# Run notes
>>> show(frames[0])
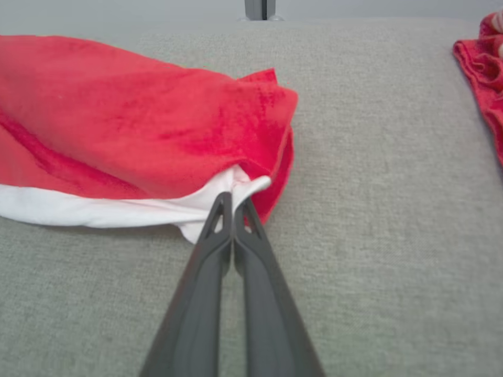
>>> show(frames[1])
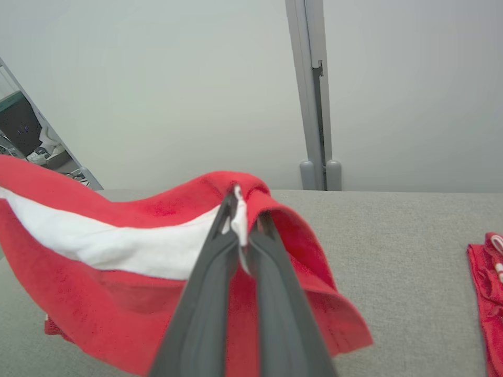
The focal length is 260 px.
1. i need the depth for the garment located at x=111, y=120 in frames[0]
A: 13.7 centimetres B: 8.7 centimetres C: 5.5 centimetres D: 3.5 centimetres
A
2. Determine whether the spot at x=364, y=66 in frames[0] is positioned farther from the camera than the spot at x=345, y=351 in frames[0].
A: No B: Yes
B
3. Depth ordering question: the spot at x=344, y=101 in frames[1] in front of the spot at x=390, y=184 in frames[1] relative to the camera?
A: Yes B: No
A
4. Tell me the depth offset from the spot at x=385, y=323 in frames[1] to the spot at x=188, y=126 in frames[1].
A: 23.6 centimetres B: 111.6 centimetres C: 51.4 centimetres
C
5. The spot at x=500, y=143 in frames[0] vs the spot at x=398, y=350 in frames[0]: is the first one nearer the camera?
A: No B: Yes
A
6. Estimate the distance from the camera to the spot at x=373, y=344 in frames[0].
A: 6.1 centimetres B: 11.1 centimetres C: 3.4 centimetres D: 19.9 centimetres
B
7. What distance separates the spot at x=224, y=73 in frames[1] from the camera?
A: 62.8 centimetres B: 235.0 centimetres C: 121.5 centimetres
A
